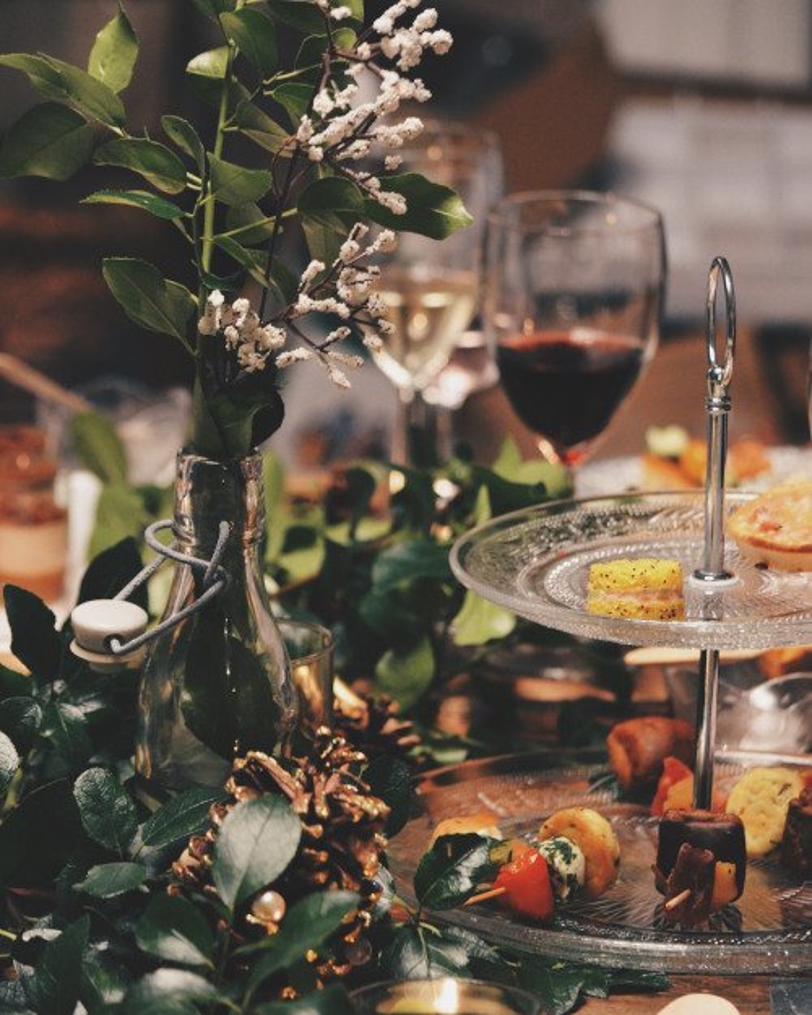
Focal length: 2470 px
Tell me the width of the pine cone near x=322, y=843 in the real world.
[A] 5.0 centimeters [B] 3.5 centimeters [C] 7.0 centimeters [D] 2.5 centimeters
[C]
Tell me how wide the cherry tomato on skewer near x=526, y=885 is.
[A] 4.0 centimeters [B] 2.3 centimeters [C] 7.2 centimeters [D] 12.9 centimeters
[B]
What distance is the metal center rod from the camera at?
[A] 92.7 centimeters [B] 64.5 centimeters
[A]
